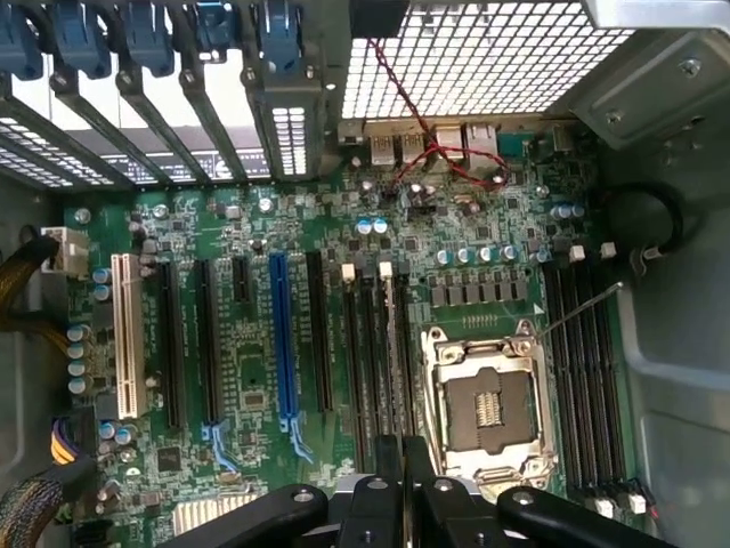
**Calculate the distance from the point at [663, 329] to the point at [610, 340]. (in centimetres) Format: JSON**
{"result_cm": 3.0}

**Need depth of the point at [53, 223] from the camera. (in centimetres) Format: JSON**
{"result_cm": 24.4}

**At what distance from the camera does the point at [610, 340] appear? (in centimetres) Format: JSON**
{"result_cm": 27.4}

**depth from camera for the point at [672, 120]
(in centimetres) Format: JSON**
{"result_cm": 19.9}

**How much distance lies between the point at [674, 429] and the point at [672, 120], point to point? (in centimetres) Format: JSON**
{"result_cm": 16.5}

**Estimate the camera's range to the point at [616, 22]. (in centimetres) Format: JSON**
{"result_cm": 14.2}

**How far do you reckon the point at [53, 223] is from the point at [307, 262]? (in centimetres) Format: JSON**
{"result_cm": 14.1}

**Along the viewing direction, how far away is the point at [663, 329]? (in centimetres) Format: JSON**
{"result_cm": 25.2}

